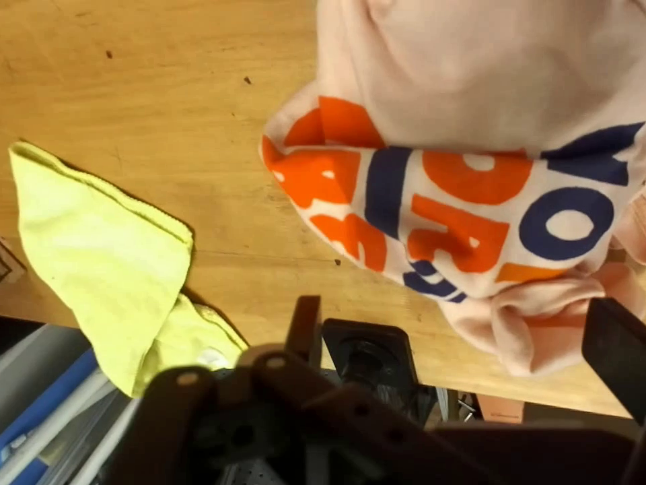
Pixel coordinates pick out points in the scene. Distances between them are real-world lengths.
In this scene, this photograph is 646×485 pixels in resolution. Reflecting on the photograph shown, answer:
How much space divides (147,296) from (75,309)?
0.267 feet

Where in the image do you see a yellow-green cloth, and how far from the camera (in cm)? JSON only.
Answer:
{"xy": [98, 263], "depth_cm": 45.5}

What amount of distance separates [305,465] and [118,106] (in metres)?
0.311

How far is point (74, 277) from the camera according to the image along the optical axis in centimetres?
46.9

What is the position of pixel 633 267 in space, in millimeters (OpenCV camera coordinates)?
(184, 15, 279)

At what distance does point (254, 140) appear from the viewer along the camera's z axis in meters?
0.320

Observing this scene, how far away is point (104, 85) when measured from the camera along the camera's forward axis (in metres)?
0.336

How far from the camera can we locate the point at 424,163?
175 millimetres

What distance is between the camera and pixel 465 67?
0.168 metres

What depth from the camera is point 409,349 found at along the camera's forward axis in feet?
1.365

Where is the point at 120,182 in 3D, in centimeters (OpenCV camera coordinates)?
(-15.8, -4.7, 40.2)

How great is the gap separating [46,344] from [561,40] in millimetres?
1015

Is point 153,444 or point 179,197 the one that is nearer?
point 153,444

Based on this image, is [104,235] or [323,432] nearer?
[323,432]

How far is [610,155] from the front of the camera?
0.519 feet

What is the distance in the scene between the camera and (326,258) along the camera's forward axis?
1.235 ft

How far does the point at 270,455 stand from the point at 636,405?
0.096m

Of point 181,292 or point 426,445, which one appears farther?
point 181,292
